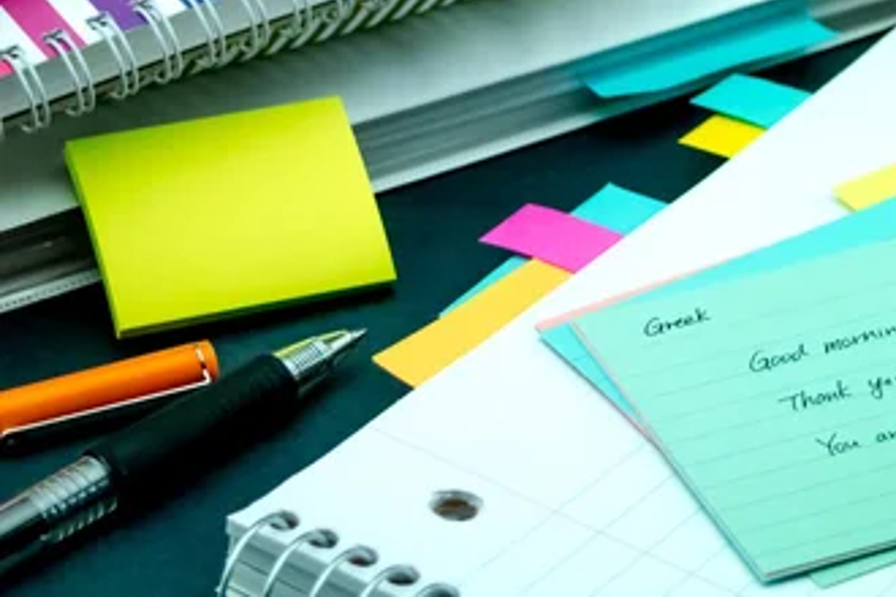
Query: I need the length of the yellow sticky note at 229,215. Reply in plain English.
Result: The actual length of the yellow sticky note at 229,215 is close to 2.5 inches.
